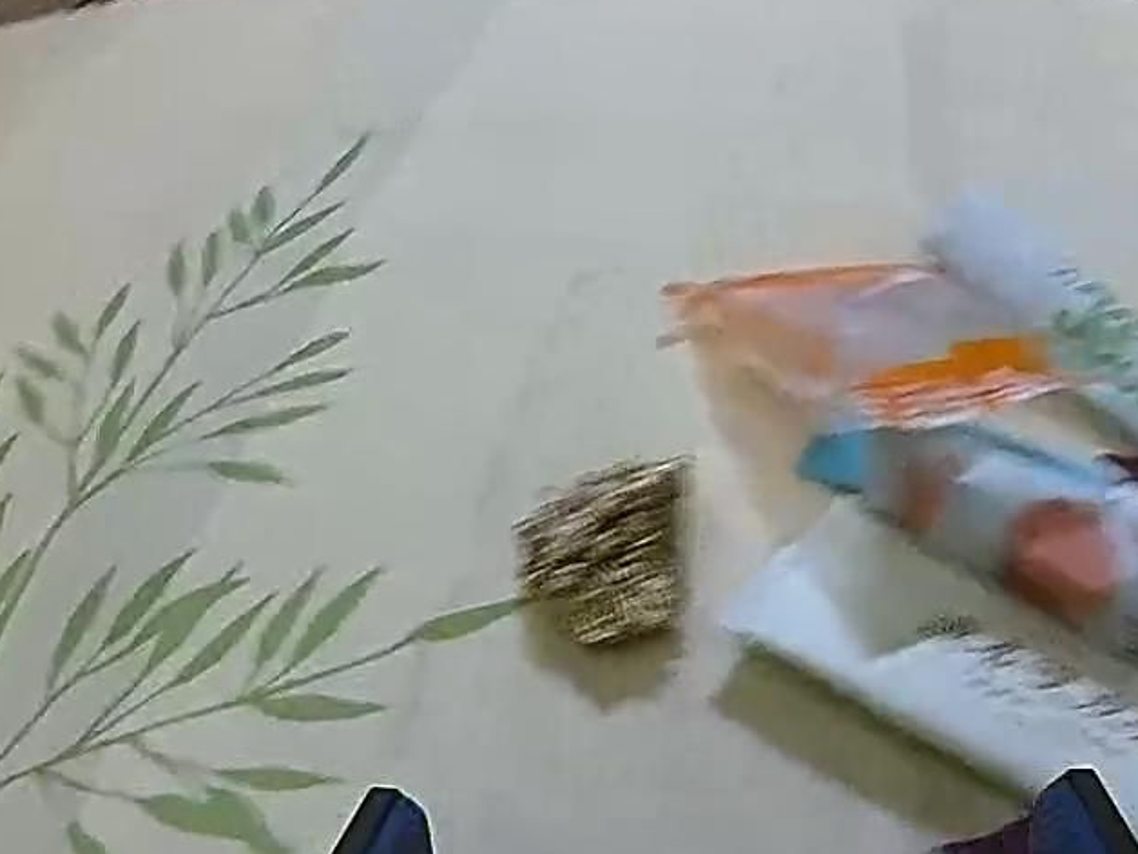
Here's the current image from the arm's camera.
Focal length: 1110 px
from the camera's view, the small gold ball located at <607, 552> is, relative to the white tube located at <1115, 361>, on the left.
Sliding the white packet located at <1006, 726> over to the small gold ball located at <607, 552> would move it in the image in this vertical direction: up.
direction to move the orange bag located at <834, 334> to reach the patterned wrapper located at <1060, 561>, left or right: right
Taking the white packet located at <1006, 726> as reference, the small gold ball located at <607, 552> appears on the left side in the photo.
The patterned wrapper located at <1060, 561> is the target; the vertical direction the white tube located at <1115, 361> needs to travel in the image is down.
